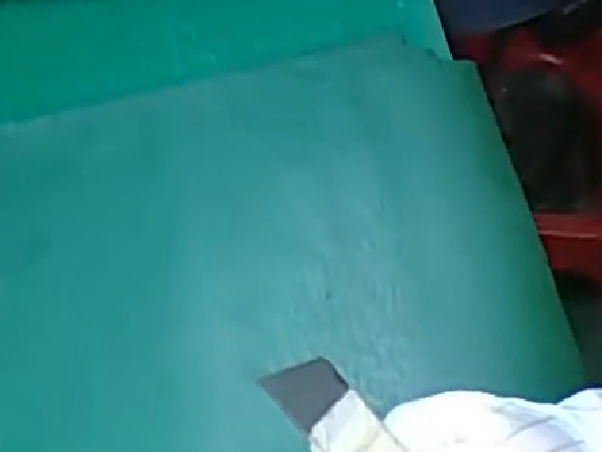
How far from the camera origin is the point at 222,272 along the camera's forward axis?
46.3cm

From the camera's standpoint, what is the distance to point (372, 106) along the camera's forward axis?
50.4 centimetres

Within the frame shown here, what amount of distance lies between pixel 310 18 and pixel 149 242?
0.544 feet

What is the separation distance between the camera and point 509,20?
89.5cm

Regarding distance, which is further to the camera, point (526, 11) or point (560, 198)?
point (560, 198)

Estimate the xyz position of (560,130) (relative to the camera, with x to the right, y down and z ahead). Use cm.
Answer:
(34.2, -12.5, 129.4)

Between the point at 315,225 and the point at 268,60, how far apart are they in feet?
0.420

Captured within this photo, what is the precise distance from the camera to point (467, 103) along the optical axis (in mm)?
489

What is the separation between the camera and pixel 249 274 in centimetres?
45.9

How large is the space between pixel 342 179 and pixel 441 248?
0.063 meters

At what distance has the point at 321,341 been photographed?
0.424 meters

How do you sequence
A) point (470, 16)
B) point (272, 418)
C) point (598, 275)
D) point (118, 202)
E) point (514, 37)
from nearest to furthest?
point (272, 418)
point (118, 202)
point (470, 16)
point (514, 37)
point (598, 275)

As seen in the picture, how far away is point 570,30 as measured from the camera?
95.6 centimetres

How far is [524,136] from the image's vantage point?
1.309 metres

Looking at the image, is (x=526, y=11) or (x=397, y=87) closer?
(x=397, y=87)

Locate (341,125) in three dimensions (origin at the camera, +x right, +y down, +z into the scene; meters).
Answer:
(0.020, -0.050, 0.501)

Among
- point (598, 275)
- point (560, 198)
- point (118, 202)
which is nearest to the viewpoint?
point (118, 202)

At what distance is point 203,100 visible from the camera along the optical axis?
0.542 meters

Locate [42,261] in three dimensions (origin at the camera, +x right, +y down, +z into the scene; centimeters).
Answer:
(-11.7, 1.6, 48.0)

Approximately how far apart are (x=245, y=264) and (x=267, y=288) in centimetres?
1.8

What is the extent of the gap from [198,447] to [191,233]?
11.4 cm

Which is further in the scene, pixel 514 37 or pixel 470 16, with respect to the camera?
pixel 514 37

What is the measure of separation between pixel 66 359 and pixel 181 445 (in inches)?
2.74
